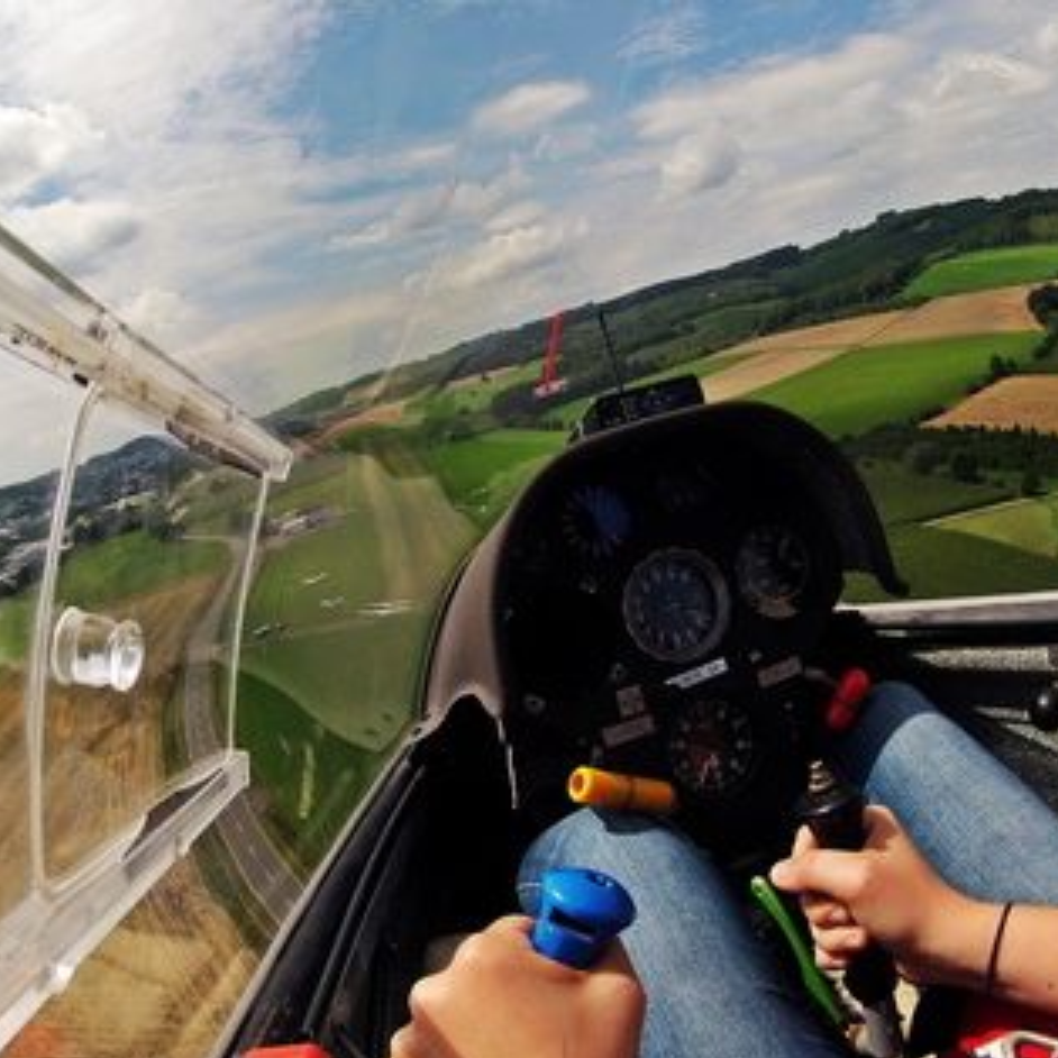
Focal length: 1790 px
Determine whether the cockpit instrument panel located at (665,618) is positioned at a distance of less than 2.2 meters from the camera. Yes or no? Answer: Yes.
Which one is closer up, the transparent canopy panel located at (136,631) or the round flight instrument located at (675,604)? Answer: Looks like the transparent canopy panel.
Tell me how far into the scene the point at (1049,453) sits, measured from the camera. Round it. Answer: The point at (1049,453) sits about 1.6 meters away.
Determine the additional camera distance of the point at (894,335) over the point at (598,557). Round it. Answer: It's 0.3 meters deeper.
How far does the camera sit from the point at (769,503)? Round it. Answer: Looks like 1.5 meters.
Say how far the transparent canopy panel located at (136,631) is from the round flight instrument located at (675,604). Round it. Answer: Roughly 0.7 meters in a straight line.
